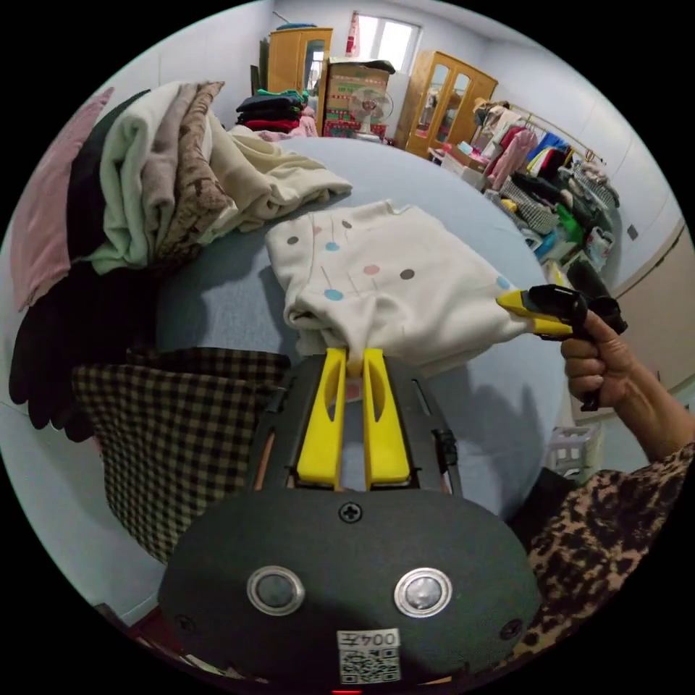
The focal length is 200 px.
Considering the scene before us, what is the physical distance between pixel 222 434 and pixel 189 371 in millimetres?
81

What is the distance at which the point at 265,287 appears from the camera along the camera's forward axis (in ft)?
0.986

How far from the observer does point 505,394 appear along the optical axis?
29.4 cm

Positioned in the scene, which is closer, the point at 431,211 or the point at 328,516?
the point at 328,516

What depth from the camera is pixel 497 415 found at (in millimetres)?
279

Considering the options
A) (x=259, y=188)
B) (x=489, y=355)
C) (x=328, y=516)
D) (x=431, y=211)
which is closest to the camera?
(x=328, y=516)

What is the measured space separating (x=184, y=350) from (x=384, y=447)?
0.219 meters

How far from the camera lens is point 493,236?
458 mm

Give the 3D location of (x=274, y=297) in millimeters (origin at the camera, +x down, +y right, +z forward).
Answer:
(-89, -116, 297)

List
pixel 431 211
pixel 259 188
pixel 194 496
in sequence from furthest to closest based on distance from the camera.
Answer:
pixel 431 211, pixel 259 188, pixel 194 496

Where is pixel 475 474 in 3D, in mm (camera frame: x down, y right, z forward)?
(183, 192, 244)

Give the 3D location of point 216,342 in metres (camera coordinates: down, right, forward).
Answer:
(-0.017, -0.194, 0.260)

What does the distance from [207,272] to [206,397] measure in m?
0.261

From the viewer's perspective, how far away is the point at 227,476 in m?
0.147

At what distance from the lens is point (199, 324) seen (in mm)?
266

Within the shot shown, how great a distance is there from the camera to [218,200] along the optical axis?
0.172 m

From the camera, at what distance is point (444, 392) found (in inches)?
11.03

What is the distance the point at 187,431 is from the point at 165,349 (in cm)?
18.1

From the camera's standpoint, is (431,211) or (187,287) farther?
(431,211)

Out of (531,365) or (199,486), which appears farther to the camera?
(531,365)

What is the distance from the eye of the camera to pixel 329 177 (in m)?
0.376

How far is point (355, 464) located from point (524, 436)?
0.317m

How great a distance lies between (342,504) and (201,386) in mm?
182
